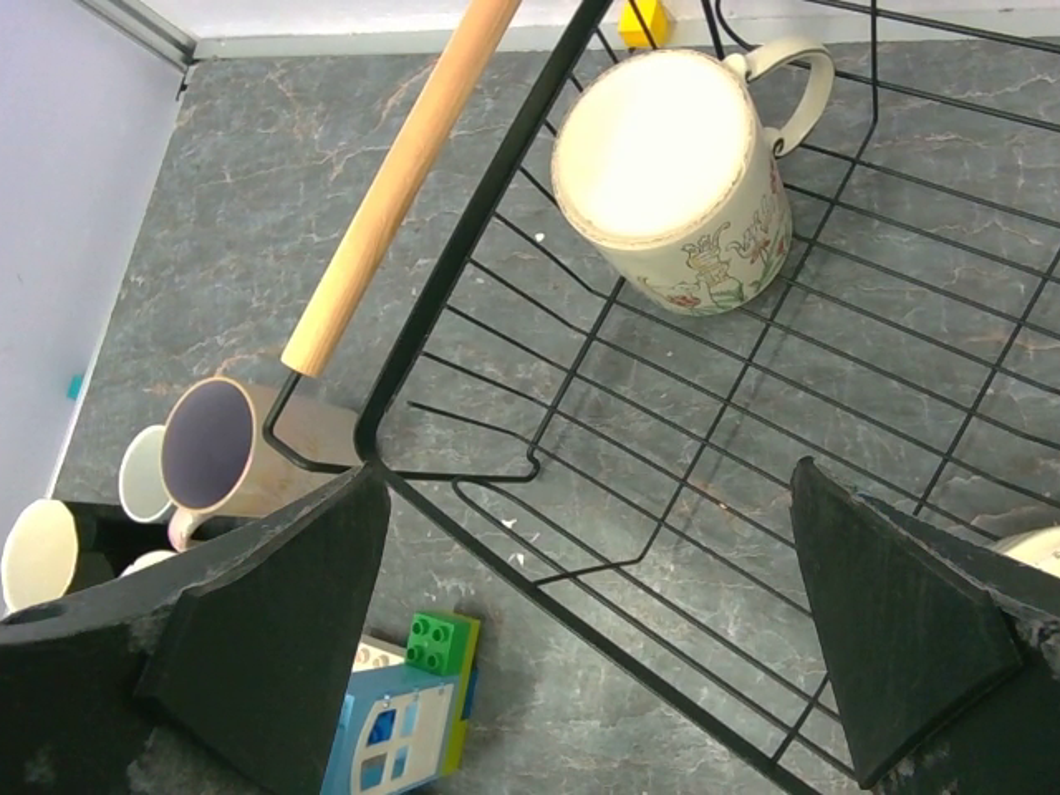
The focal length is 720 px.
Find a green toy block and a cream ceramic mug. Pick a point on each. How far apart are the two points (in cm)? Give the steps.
Green toy block: pixel (439, 633), depth ≈ 43.9 cm
Cream ceramic mug: pixel (668, 186), depth ≈ 32.5 cm
Difference across the image ≈ 27.3 cm
Depth difference = 43.9 - 32.5 = 11.4 cm
Distance = √(difference across the image² + depth difference²) = √(27.3² + 11.4²) = 29.6 cm
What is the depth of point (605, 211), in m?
0.335
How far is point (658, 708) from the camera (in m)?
0.415
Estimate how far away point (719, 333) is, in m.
0.443
